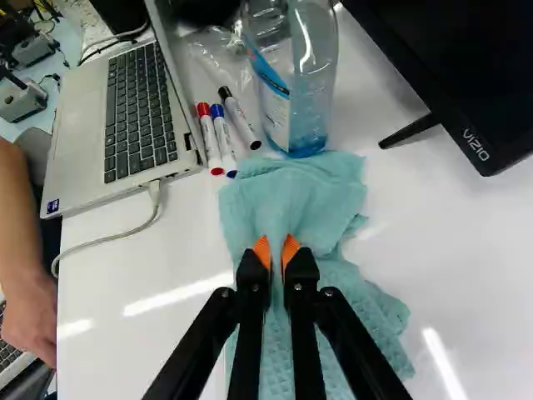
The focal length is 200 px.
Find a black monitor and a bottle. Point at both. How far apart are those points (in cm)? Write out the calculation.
Black monitor: at (463, 52), depth ≈ 15.9 cm
Bottle: at (289, 35), depth ≈ 14.1 cm
Offset across the image ≈ 14.7 cm
Depth offset = 15.9 − 14.1 = 1.8 cm
Straight-line distance = √(offset across the image² + depth offset²) = √(14.7² + 1.8²) = 14.8 cm
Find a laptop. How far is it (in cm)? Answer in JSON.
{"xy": [127, 129], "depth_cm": 28.5}
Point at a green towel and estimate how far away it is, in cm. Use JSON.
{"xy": [310, 197], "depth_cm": 19.6}
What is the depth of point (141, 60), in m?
0.339
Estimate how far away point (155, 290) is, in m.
0.211
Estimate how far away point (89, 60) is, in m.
0.366
